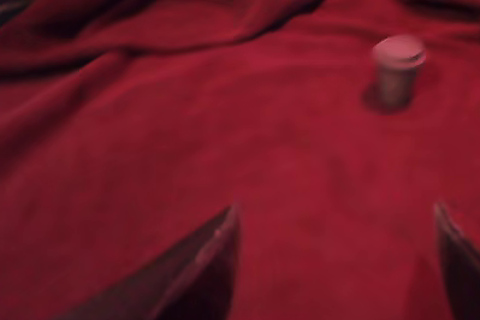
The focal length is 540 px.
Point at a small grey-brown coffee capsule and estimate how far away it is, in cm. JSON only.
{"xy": [396, 70], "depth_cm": 36.1}
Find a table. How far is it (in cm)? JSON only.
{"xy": [226, 122], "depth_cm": 36.5}
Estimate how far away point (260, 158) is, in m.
0.338
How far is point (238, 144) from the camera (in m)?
0.347
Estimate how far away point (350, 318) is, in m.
0.253
